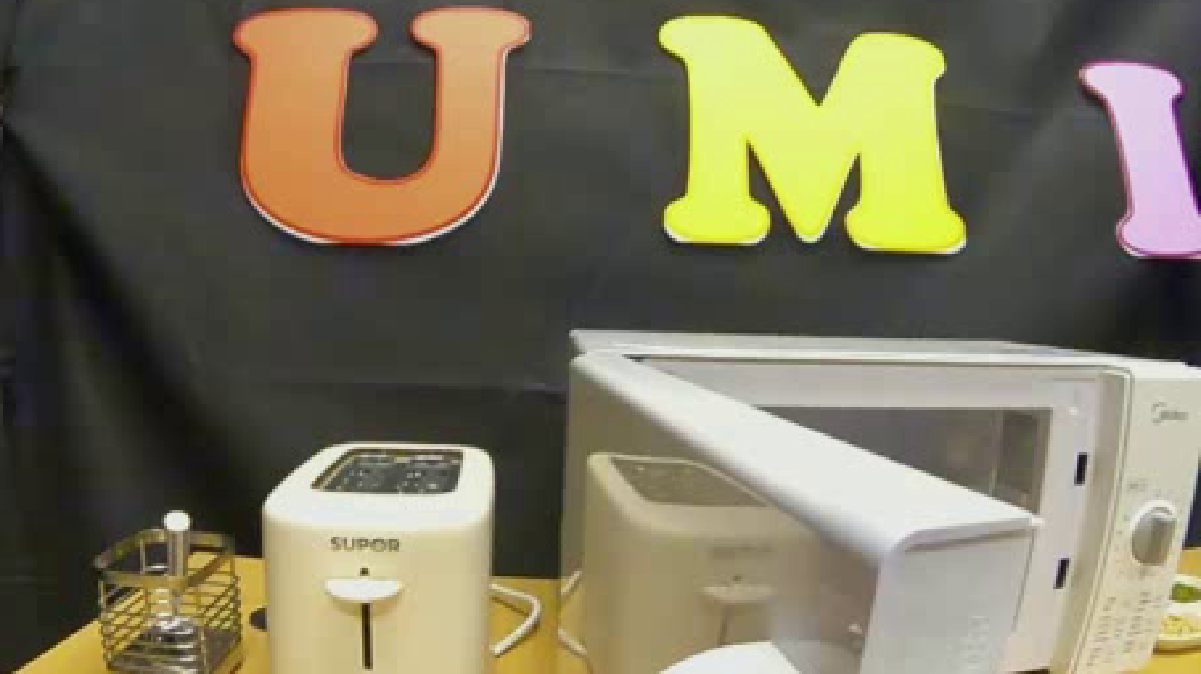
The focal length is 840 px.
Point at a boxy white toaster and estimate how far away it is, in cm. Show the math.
Pixel: (376, 511)
Endpoints: (268, 596), (488, 596)
Size in pixels = 488 - 268 = 220 px
Real size ≈ 10.7 cm
Distance from the camera = focal length × real size / size in pixels = 840 × 10.7 / 220 = 40.9 cm
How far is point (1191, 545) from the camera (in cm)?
77.7
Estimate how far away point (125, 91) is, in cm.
76.3
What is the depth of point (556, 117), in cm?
81.5
